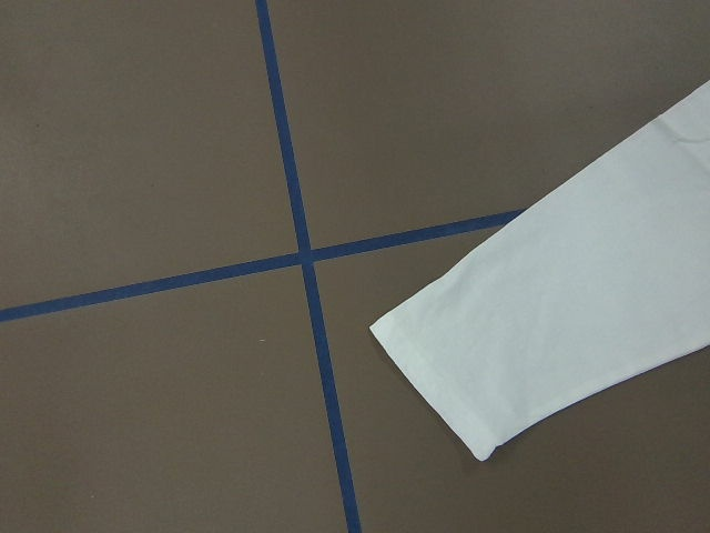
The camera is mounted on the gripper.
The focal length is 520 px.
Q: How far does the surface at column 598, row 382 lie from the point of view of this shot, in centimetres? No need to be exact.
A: Estimated at 39 centimetres.
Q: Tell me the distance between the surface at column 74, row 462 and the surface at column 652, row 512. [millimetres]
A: My estimate is 436 millimetres.
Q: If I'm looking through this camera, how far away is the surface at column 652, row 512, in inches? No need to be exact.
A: About 15 inches.
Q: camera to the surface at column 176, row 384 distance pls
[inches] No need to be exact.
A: About 16 inches from the camera.
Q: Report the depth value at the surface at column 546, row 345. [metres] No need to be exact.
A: That's 0.40 metres.
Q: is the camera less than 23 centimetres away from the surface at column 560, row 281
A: no
